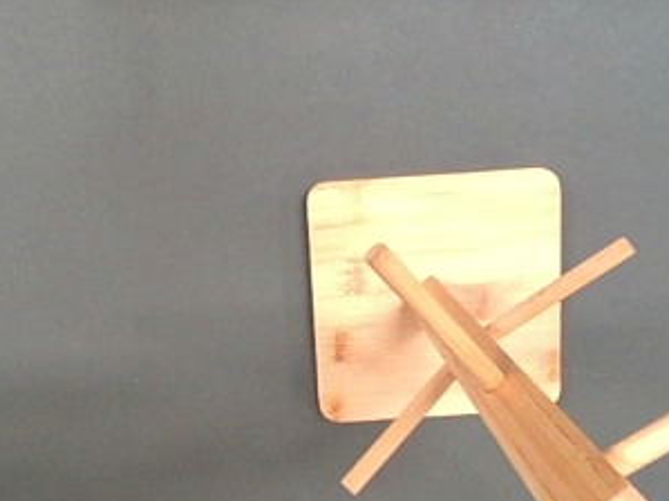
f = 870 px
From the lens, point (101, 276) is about 57 cm away.
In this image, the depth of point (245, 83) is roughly 56 cm.
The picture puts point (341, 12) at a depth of 55 cm.
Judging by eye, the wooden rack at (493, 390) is 35 cm from the camera.
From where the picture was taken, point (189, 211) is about 56 cm away.
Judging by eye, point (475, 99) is 57 cm from the camera.
